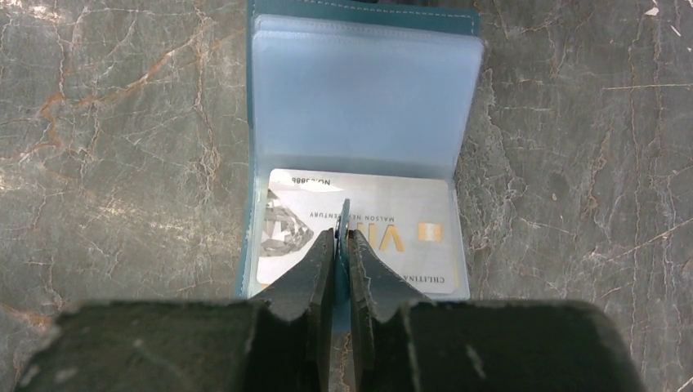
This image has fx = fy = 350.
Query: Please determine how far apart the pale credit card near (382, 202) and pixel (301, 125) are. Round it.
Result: 5 centimetres
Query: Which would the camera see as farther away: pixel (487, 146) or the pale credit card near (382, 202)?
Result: Pixel (487, 146)
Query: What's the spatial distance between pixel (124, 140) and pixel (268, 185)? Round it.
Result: 8 centimetres
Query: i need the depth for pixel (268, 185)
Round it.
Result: 16 centimetres
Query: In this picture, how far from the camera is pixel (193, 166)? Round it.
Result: 17 centimetres
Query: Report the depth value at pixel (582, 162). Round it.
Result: 19 centimetres
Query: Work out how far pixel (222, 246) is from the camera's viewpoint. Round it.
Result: 17 centimetres
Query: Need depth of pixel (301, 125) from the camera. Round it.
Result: 16 centimetres
